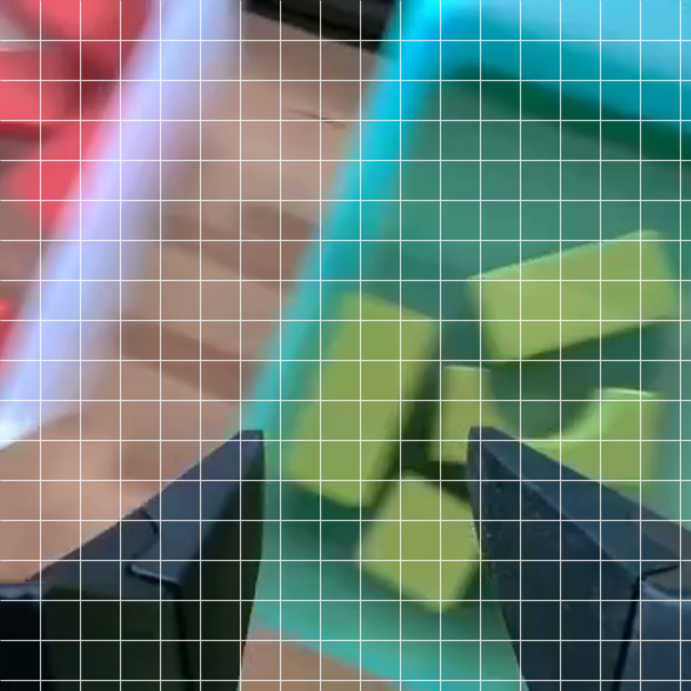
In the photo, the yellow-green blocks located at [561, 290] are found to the right of the gripper.
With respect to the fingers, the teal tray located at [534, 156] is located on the right.
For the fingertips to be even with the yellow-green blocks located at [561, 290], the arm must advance 3.6 in.
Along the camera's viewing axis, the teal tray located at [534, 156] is 8.8 in out.
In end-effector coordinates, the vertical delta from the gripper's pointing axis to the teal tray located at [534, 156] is 1.6 in up.
